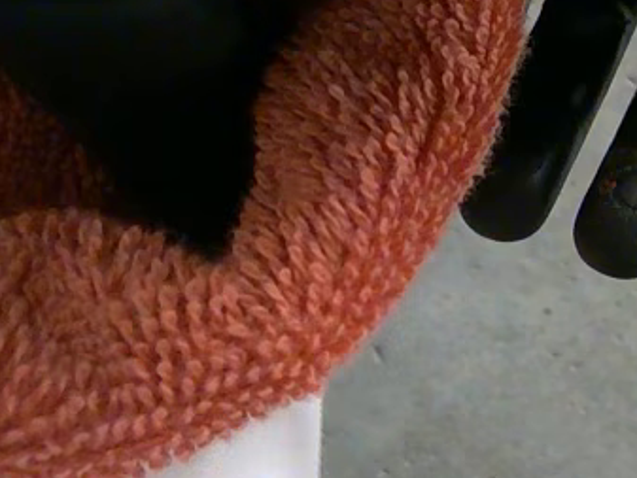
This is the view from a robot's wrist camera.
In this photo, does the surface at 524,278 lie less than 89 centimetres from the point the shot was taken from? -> Yes
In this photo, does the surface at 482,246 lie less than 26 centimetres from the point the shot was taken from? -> No
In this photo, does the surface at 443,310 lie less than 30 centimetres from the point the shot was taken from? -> No
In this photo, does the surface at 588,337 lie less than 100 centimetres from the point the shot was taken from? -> Yes
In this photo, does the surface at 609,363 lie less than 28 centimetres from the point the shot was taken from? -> No
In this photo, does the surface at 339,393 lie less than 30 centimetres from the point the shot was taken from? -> No
